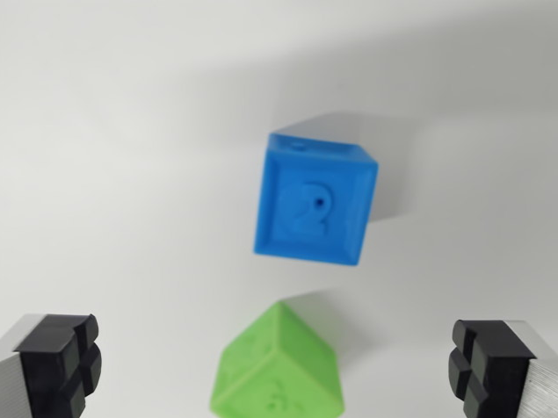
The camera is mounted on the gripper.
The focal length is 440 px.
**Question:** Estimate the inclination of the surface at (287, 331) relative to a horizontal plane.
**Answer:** 88°

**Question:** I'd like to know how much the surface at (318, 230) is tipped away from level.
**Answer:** 1°

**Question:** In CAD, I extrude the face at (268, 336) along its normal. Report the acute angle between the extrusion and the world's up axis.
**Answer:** 87°

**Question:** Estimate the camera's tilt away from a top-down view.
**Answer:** 16°

